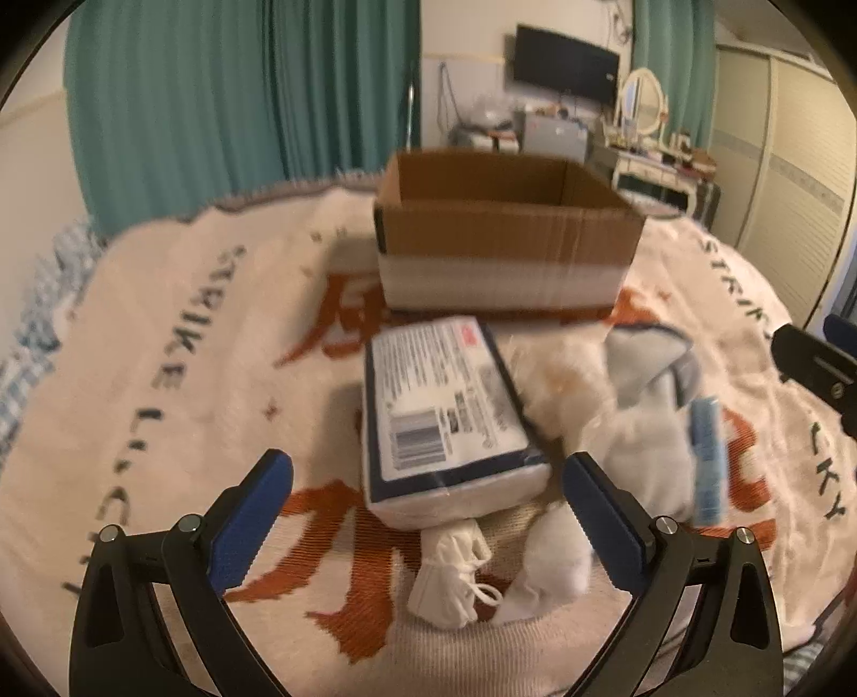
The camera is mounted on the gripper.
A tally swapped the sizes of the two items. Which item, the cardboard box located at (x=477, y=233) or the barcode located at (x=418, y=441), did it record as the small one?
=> the cardboard box
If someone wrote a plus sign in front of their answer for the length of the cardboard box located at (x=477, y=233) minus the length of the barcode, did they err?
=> no
